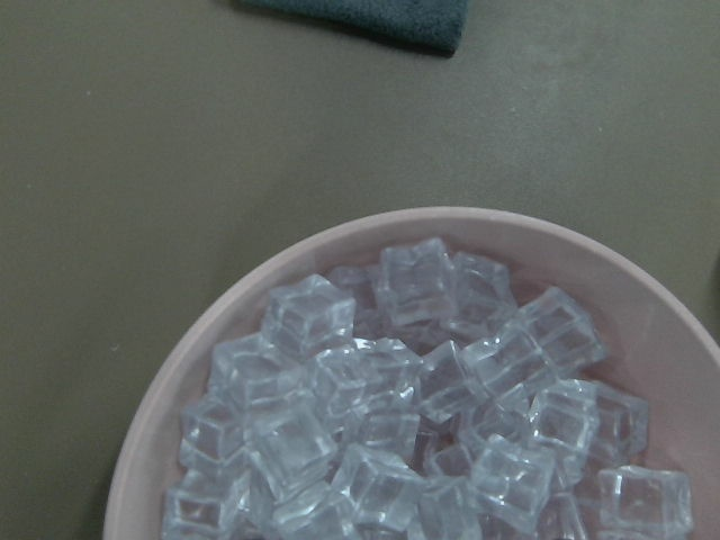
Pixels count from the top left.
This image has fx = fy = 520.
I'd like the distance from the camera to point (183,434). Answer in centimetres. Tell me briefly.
Maybe 17.2 cm.

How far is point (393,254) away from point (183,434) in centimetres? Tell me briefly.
roughly 9.4 cm

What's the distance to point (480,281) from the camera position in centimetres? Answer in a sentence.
That's 19.7 cm.

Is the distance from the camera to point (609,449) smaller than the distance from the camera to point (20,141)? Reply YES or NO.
YES

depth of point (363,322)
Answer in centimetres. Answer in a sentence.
Its depth is about 19.2 cm.

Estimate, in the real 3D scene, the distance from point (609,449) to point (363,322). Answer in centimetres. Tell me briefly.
Looks like 10.7 cm.

